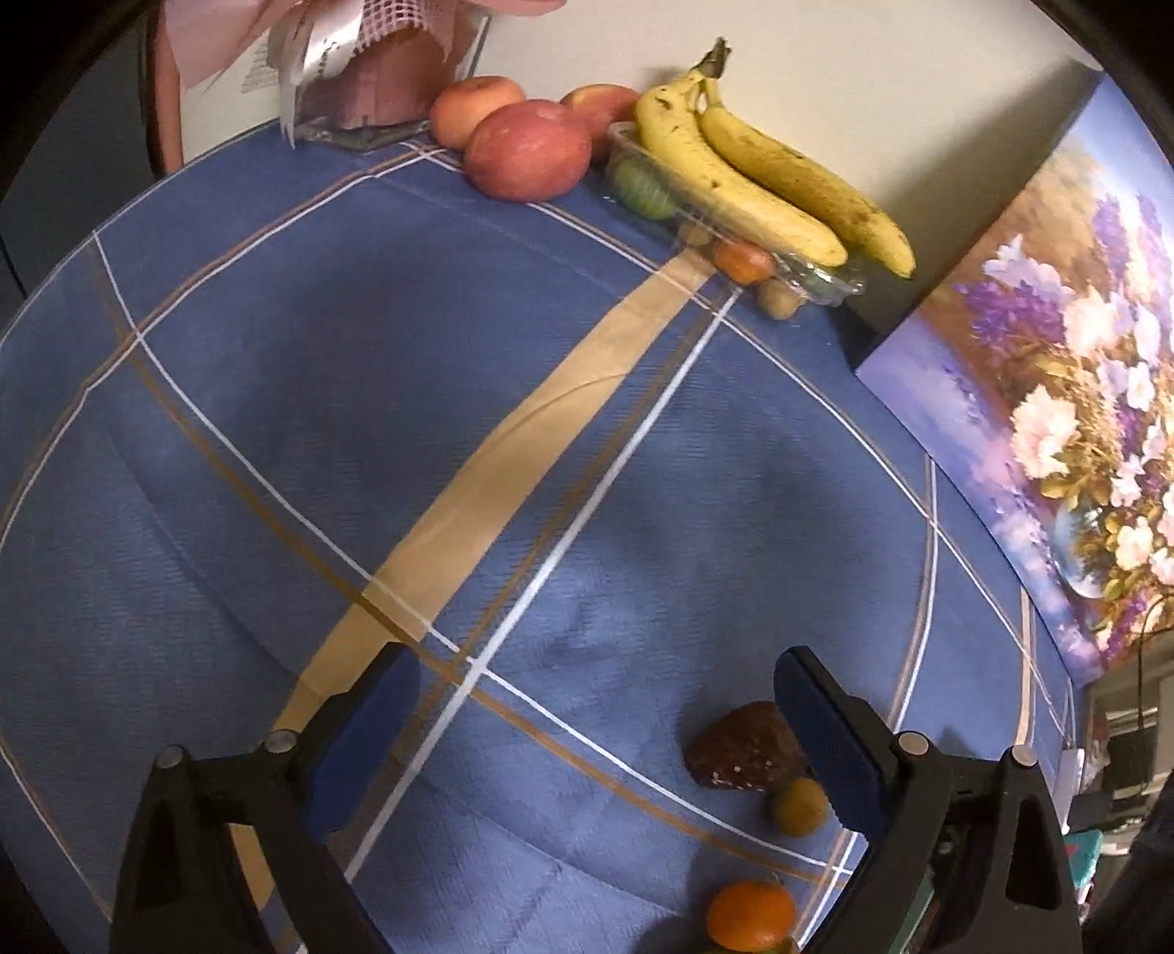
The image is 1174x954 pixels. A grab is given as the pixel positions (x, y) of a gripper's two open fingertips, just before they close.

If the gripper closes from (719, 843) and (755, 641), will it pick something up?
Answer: Yes

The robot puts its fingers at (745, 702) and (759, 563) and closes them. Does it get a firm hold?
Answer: No

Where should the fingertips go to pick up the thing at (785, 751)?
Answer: [[708, 814], [742, 669]]

